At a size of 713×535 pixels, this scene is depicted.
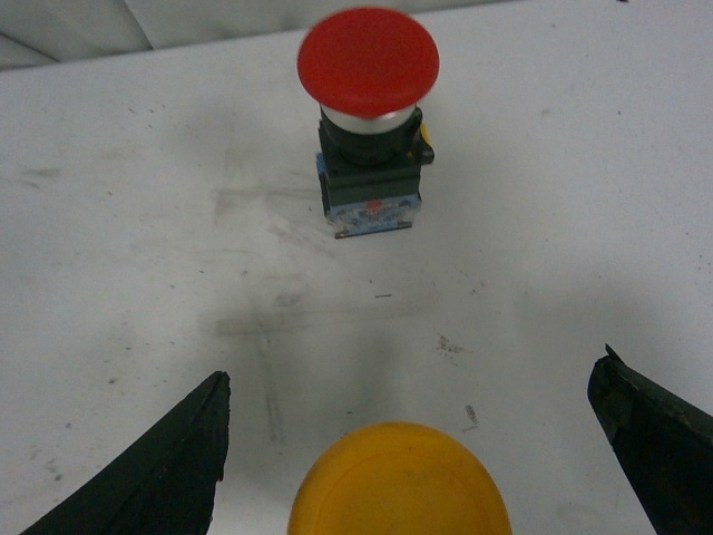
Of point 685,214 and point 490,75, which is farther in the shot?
point 490,75

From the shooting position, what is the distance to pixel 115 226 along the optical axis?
183 mm

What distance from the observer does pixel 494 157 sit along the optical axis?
194 mm

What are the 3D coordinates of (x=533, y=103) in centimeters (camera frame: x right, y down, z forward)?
(8.2, -7.9, 20.6)

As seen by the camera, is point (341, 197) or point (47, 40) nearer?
point (341, 197)

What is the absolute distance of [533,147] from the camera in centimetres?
19.6

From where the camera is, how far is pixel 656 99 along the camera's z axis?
206mm

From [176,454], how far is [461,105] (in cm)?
18.8

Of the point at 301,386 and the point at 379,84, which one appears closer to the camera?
the point at 379,84

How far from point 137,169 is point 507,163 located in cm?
16.2

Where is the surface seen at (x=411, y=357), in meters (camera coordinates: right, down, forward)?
(0.019, 0.030, 0.160)

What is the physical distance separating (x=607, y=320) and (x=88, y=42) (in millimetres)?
260

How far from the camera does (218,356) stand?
0.161 meters

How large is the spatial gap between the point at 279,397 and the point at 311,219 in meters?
0.072

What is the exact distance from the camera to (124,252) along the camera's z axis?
0.178 metres

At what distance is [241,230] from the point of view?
18.2 cm

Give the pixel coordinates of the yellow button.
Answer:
(400,478)

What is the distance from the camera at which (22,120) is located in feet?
0.680
